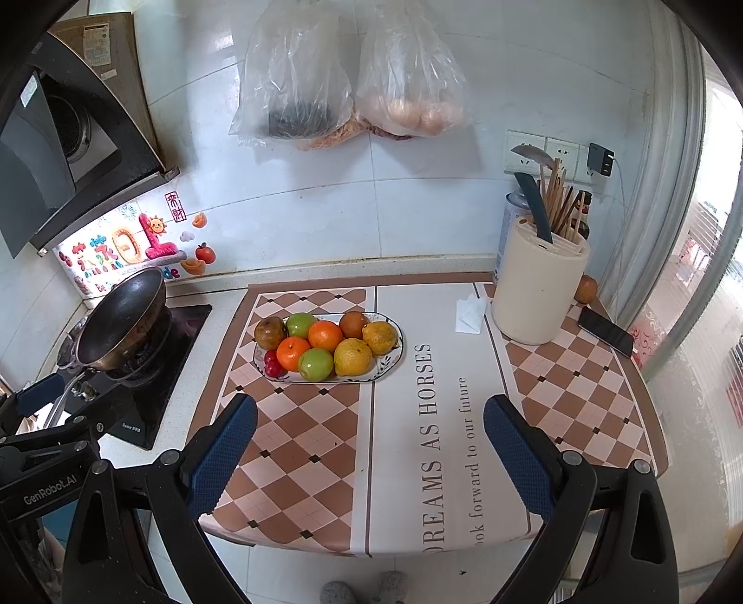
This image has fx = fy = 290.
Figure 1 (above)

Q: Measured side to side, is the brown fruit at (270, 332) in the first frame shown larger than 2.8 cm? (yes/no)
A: Yes.
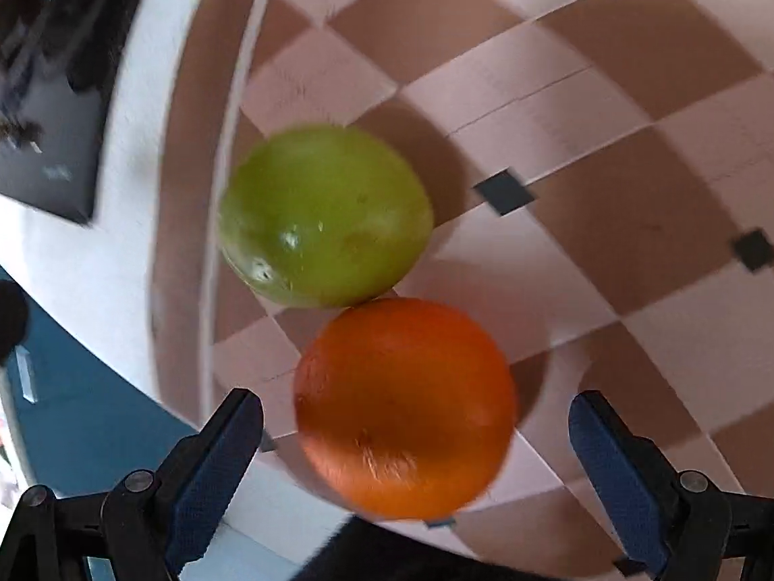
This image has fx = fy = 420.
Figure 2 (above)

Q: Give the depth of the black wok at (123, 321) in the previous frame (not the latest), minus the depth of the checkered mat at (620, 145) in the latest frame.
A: 43.5 cm.
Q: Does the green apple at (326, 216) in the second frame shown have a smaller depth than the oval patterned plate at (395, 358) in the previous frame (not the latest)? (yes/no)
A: Yes.
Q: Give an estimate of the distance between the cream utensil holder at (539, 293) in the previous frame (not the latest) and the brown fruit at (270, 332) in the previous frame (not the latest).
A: 45.9 cm.
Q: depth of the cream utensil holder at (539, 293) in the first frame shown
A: 41.1 cm.
